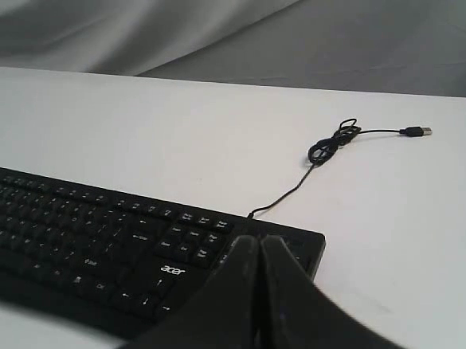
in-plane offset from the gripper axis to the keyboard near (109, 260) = left: 12.7 cm, down: 11.9 cm
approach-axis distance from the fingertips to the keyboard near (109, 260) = 20.1 cm
